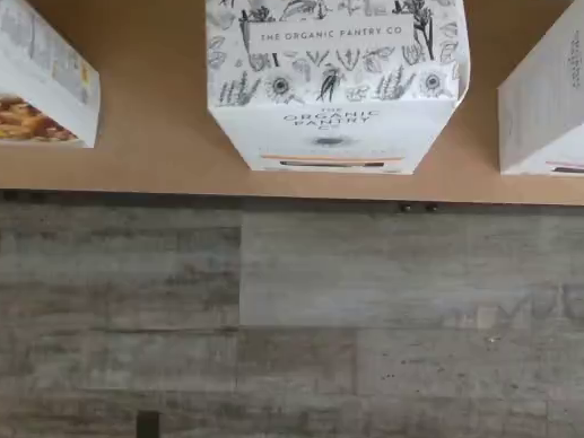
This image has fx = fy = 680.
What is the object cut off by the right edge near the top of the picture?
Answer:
A mostly white box
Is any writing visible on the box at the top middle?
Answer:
Yes, there is writing.
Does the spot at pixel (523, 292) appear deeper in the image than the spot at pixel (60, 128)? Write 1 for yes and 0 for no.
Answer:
1
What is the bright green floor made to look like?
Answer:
The floor is grey, not bright green, and it looks like wood planks.
